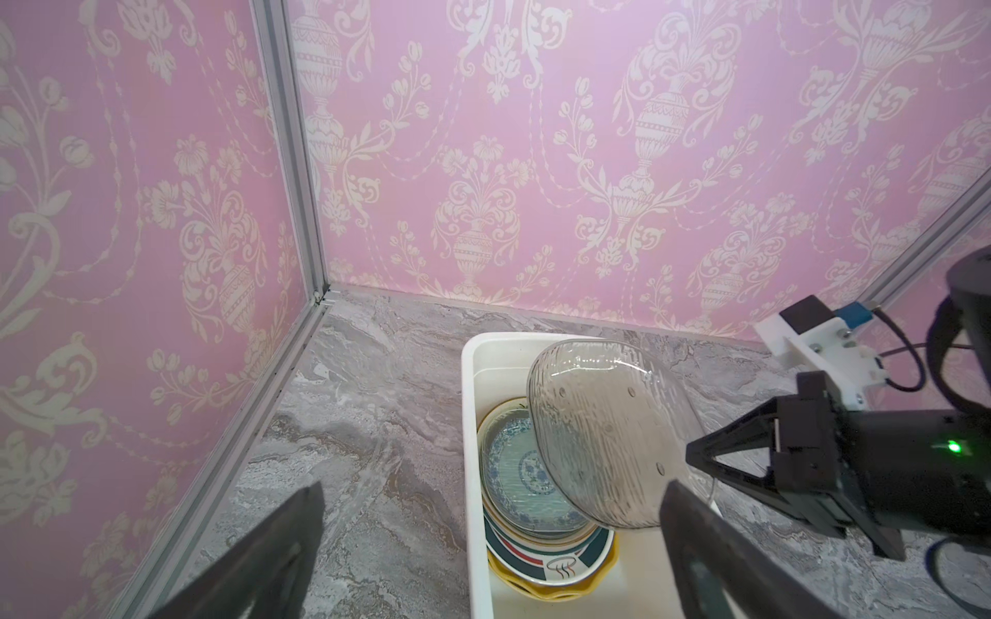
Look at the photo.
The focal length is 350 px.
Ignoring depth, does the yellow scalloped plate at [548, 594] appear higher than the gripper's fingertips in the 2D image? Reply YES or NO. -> NO.
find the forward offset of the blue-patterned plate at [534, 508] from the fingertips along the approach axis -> 0.206 m.
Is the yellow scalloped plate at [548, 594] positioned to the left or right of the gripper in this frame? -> Right.
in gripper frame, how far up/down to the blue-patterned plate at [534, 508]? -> 0.301 m down.
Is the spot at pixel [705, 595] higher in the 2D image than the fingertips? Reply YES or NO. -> NO.
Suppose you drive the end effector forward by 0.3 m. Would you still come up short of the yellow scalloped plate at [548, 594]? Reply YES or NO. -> NO.
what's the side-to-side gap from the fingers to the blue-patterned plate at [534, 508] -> 0.055 m right.
